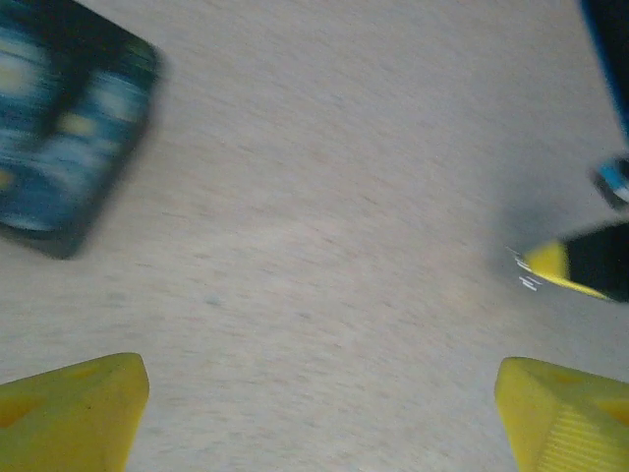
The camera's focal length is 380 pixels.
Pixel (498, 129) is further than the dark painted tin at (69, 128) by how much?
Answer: Relative to the dark painted tin at (69, 128), pixel (498, 129) is further back by 26 cm.
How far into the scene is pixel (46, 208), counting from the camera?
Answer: Measured from the camera, pixel (46, 208) is 18 cm away.
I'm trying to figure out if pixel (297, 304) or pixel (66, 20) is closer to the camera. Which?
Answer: From the camera's viewpoint, the closer of pixel (297, 304) and pixel (66, 20) is pixel (66, 20).
